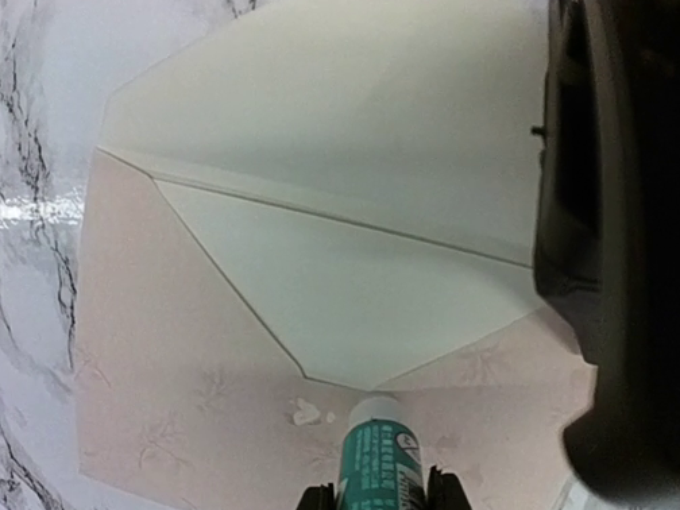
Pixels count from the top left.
dist the surface at (406, 107) to the surface at (259, 495) = 12.2 cm
the surface at (444, 178) / the surface at (507, 464) distance = 8.8 cm
the surface at (431, 281) camera distance = 11.7 cm
